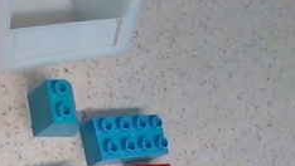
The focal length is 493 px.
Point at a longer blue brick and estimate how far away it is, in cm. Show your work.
Position in the image: (125, 138)
Edges: (121, 114), (126, 161)
Size in pixels = √((126 − 121)² + (161 − 114)²) = 47 px
Real size ≈ 3.4 cm
Depth = focal length × real size / size in pixels = 493 × 3.4 / 47 = 35.7 cm
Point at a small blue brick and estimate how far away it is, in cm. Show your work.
Position in the image: (53, 107)
Edges: (48, 78), (57, 136)
Size in pixels = √((57 − 48)² + (136 − 78)²) = 59 px
Real size ≈ 4.1 cm
Depth = focal length × real size / size in pixels = 493 × 4.1 / 59 = 34.3 cm
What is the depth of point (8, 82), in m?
0.343
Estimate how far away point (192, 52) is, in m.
0.463
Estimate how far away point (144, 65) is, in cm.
42.2
